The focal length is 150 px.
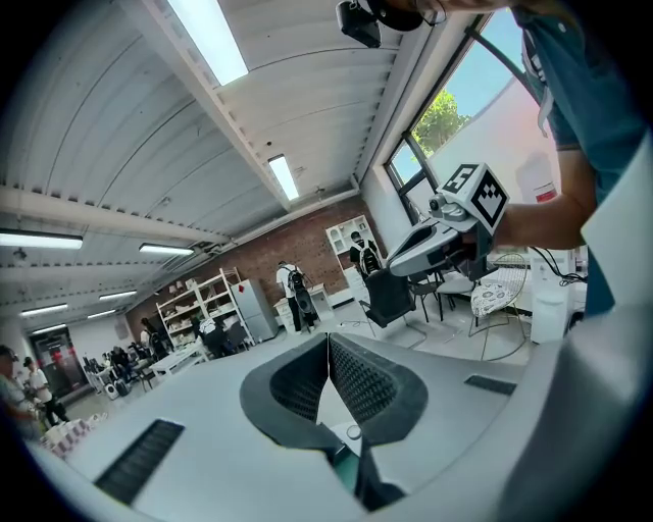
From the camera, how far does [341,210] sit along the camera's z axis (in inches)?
238.92

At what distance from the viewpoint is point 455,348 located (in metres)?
1.680

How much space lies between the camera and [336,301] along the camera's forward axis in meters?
6.055

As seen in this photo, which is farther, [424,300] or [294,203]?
[294,203]

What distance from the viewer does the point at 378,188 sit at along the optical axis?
4.653 meters

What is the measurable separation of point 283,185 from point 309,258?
3.244 meters

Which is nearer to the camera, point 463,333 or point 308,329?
point 463,333

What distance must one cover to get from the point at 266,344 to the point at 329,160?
6.111 metres

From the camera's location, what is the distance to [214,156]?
6.961ft

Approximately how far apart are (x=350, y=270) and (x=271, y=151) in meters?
4.337

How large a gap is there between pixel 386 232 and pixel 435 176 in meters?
2.839

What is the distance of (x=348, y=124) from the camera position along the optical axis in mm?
2760

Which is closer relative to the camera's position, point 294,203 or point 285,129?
point 285,129

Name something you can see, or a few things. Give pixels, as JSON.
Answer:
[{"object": "green box", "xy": [344, 471]}]

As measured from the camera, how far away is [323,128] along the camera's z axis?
2.671m

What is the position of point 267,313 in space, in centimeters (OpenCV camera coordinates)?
(-226.3, 209.6, 541.2)

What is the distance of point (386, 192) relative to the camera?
14.318 feet

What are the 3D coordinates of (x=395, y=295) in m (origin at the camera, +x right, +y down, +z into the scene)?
(1.096, 0.605, 2.353)
